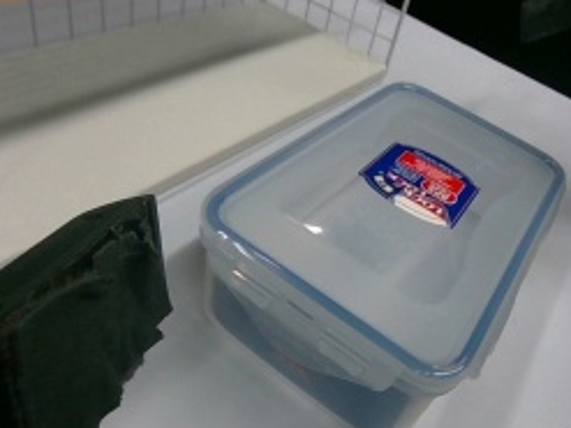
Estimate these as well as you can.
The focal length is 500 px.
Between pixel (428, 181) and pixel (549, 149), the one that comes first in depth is pixel (428, 181).
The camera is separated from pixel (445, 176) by 24 cm.
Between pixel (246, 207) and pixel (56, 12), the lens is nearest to pixel (246, 207).
